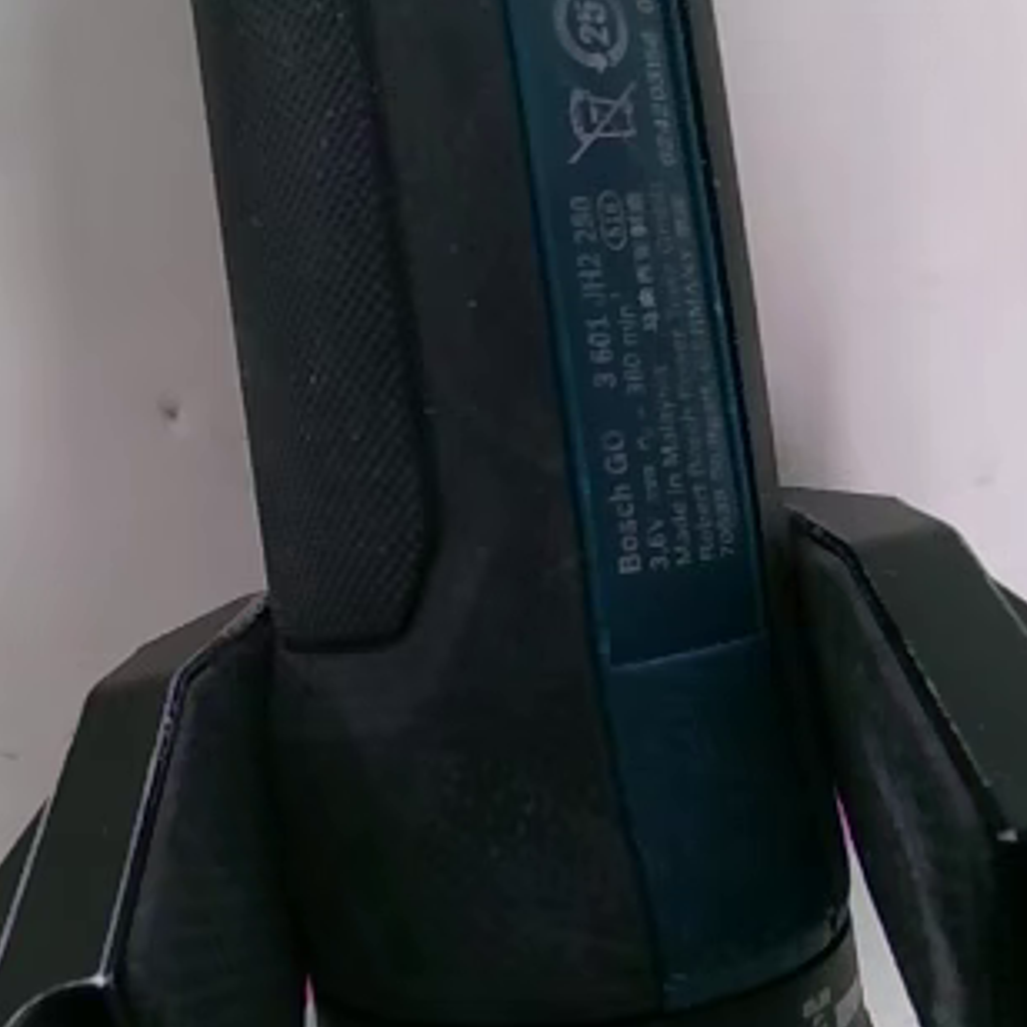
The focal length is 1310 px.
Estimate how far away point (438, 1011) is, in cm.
8.2
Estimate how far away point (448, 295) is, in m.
0.078
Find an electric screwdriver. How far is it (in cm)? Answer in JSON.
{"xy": [568, 868], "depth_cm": 7.9}
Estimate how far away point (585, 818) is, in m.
0.078
